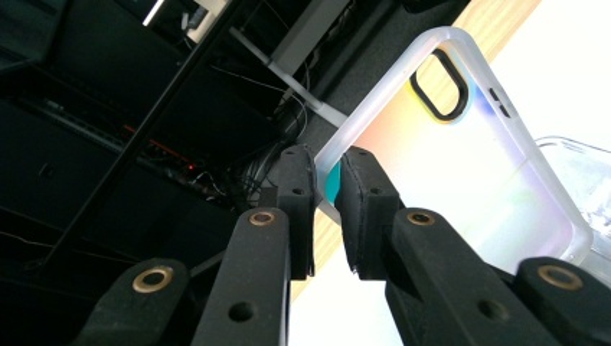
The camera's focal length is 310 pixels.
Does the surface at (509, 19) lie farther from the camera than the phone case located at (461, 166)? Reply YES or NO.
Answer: YES
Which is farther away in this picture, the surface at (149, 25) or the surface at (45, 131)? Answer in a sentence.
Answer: I think the surface at (149, 25).
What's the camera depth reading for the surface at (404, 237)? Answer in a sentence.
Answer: It's about 6.9 centimetres away.
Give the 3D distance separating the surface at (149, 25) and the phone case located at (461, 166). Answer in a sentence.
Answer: That's roughly 143.5 centimetres.
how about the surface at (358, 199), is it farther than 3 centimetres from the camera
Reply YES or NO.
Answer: YES
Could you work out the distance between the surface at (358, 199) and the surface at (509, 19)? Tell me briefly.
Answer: Roughly 31.1 centimetres.
